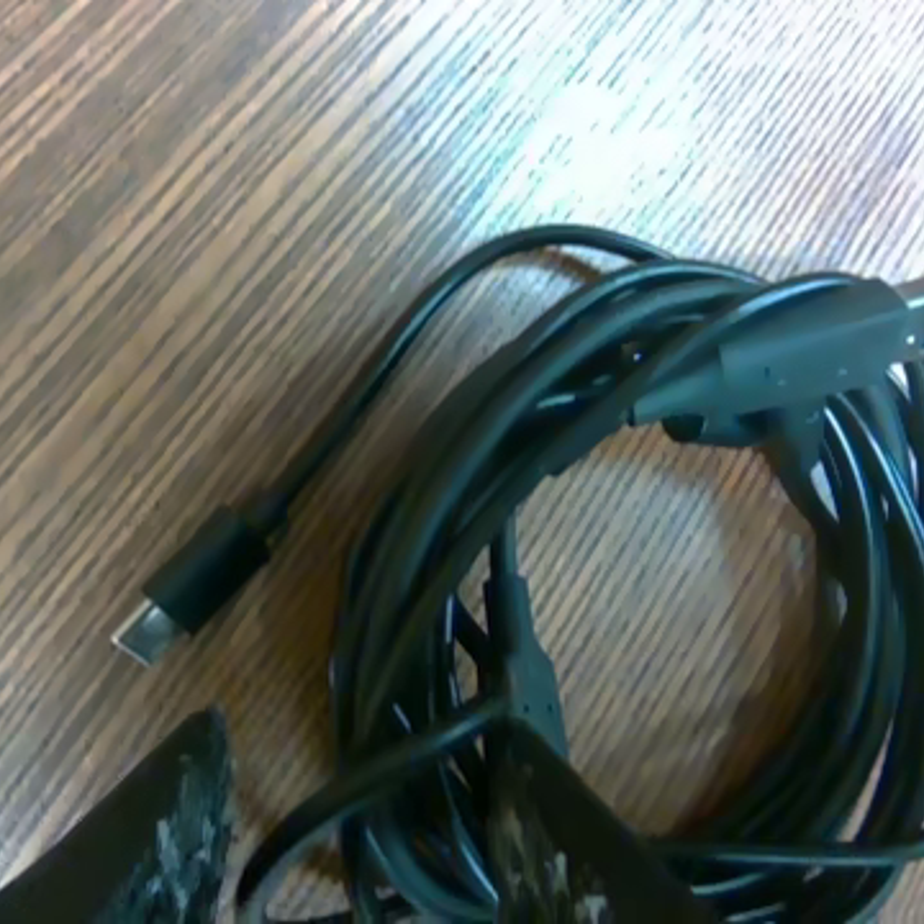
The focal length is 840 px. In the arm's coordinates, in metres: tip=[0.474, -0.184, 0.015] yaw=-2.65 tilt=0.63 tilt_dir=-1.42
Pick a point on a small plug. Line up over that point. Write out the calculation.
Small plug: at (170, 617)
Spot straight below the gripper: (340, 739)
Gap right in the picture ≈ -0.022 m
Gap up in the picture ≈ 0.015 m
Picture right, in the arm's axes = (cos(yaw), sin(yaw)) = (cos(-2.65), sin(-2.65)) = (-0.882, -0.472)
Picture up, in the arm's axes = (-sin(yaw), cos(yaw)) = (0.472, -0.882)
Move = gap right · picture right + gap up · picture up = -0.022 · (-0.882, -0.472) + 0.015 · (0.472, -0.882) = (0.026, -0.003) m
Target = tip + move = (0.474, -0.184) + (0.026, -0.003) = (0.500, -0.187) m
Distance to move = √(0.026² + (-0.003)²) = 0.026 m
Lined up before the move (within 0.02 m)? 0.026 ≥ 0.02, so no
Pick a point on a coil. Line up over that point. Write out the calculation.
Coil: at (676, 565)
Spot straight below the gripper: (340, 739)
Gap right in the picture ≈ 0.060 m
Gap up in the picture ≈ 0.023 m
Picture right, in the arm's axes = (cos(yaw), sin(yaw)) = (cos(-2.65), sin(-2.65)) = (-0.882, -0.472)
Picture up, in the arm's axes = (-sin(yaw), cos(yaw)) = (0.472, -0.882)
Move = gap right · picture right + gap up · picture up = 0.060 · (-0.882, -0.472) + 0.023 · (0.472, -0.882) = (-0.042, -0.049) m
Target = tip + move = (0.474, -0.184) + (-0.042, -0.049) = (0.432, -0.233) m
Distance to move = √((-0.042)² + (-0.049)²) = 0.065 m
Lined up before the move (within 0.02 m)? 0.065 ≥ 0.02, so no
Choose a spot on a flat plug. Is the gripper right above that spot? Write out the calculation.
Flat plug: at (917, 306)
Spot straight below the gripper: (340, 739)
Gap right in the picture ≈ 0.077 m
Gap up in the picture ≈ 0.059 m
Picture right, in the arm's axes = (cos(yaw), sin(yaw)) = (cos(-2.65), sin(-2.65)) = (-0.882, -0.472)
Picture up, in the arm's axes = (-sin(yaw), cos(yaw)) = (0.472, -0.882)
Move = gap right · picture right + gap up · picture up = 0.077 · (-0.882, -0.472) + 0.059 · (0.472, -0.882) = (-0.040, -0.088) m
Target = tip + move = (0.474, -0.184) + (-0.040, -0.088) = (0.434, -0.272) m
Distance to move = √((-0.040)² + (-0.088)²) = 0.097 m
Lined up (within 0.02 m)? 0.097 ≥ 0.02, so no
